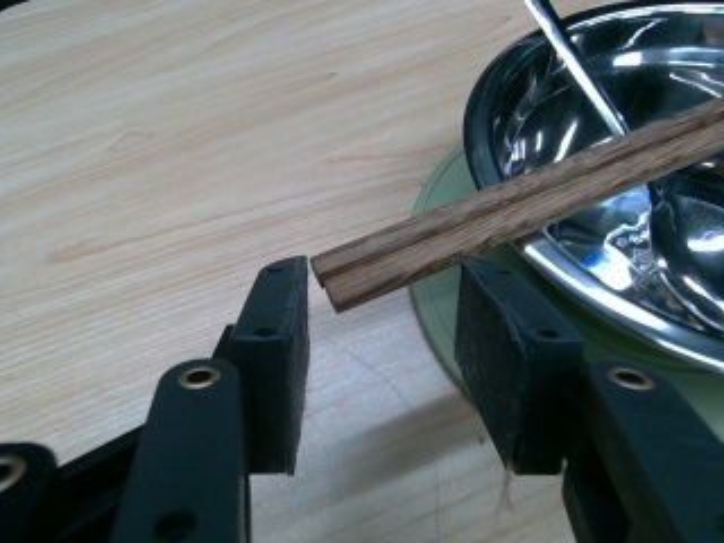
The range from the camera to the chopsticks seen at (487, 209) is 9.5 centimetres.
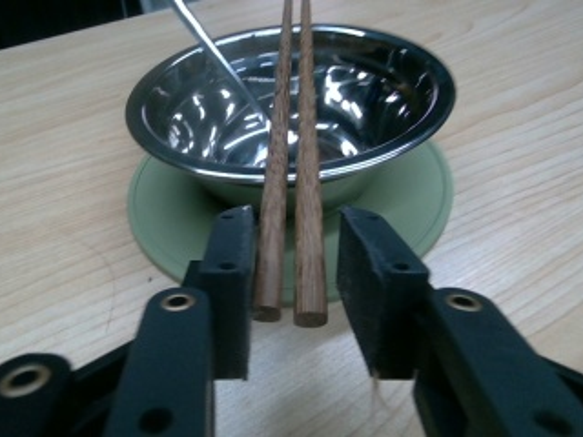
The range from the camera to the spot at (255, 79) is 21.5 centimetres.
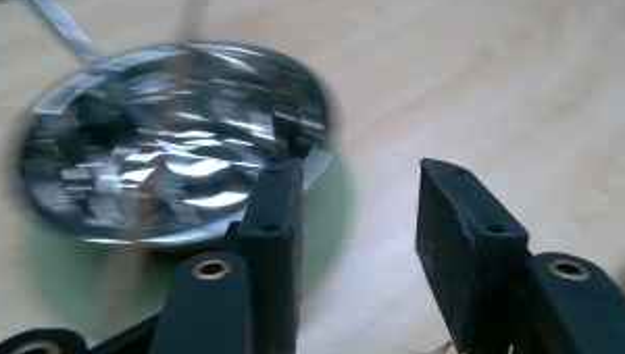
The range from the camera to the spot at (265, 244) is 7.5 centimetres.
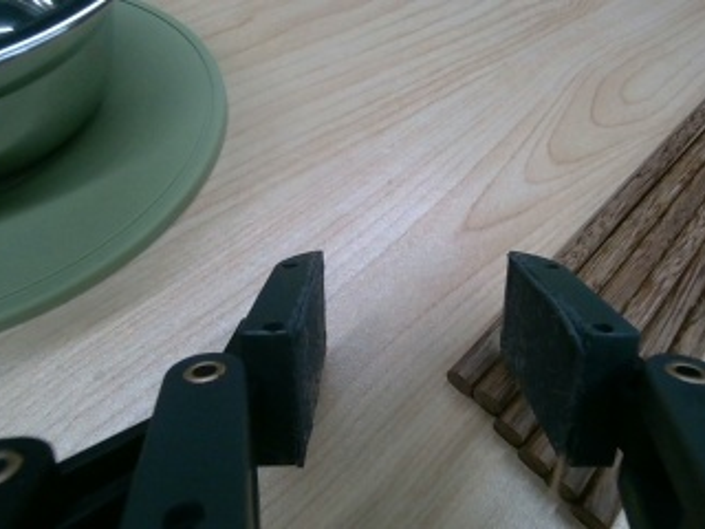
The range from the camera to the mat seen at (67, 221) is 12.7 centimetres.
